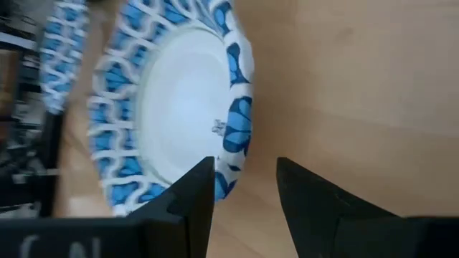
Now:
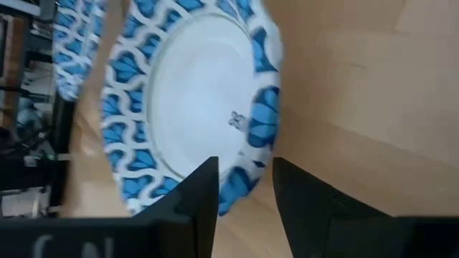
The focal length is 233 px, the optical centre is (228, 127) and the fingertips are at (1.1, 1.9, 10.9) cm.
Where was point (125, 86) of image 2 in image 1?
[114, 95]
